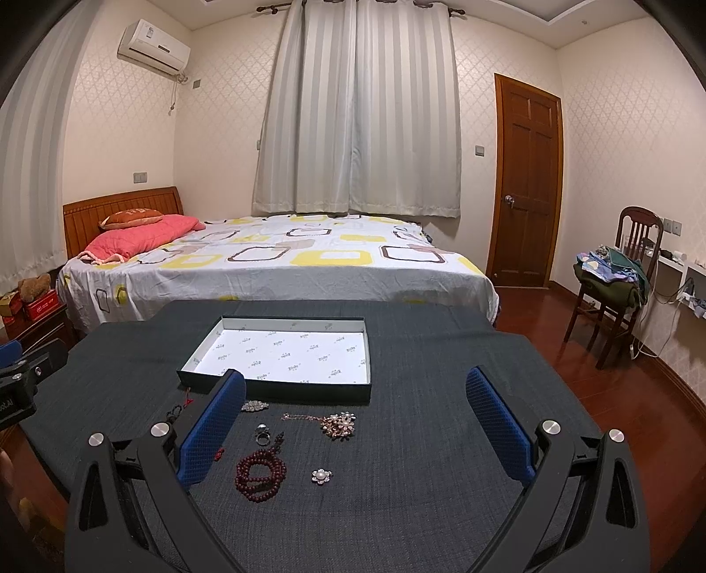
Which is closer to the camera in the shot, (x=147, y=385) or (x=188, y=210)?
(x=147, y=385)

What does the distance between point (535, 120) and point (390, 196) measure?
66.32 inches

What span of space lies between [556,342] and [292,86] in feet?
9.00

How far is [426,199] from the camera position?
198.9 cm

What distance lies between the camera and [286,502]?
22.6 centimetres

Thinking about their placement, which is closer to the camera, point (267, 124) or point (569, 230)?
point (267, 124)

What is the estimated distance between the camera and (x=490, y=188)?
79.27 inches

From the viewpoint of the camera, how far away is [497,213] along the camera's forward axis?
207.4 cm

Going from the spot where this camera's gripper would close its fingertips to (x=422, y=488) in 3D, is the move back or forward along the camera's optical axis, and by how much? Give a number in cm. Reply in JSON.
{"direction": "forward", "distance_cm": 11.6}

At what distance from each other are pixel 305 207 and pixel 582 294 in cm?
207.4

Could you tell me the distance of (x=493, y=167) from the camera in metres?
1.94

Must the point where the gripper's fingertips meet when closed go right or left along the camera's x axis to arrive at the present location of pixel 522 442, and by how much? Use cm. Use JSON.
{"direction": "right", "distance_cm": 4.8}

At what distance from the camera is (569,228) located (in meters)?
1.98

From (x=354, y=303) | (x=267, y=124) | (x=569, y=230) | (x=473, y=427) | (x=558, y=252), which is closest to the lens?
(x=473, y=427)

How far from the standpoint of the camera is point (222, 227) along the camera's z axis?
67.25 inches

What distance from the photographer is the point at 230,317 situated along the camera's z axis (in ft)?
1.84

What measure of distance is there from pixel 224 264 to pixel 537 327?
197.0 cm

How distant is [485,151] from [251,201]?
6.705ft

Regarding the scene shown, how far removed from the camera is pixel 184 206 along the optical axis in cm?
204.5

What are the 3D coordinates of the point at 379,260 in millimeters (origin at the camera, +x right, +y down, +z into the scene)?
(69, -110, 845)

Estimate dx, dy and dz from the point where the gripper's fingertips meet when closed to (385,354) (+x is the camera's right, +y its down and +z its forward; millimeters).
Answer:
(53, 74, 376)

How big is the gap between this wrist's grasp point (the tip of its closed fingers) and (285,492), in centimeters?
23.1

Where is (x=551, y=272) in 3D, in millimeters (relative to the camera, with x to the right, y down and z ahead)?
(2046, -245, 2313)

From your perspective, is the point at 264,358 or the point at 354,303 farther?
the point at 354,303

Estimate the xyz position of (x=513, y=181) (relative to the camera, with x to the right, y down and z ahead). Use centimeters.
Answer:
(138.5, -101.2, 195.6)

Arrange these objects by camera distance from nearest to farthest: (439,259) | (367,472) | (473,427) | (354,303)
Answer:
1. (367,472)
2. (473,427)
3. (354,303)
4. (439,259)
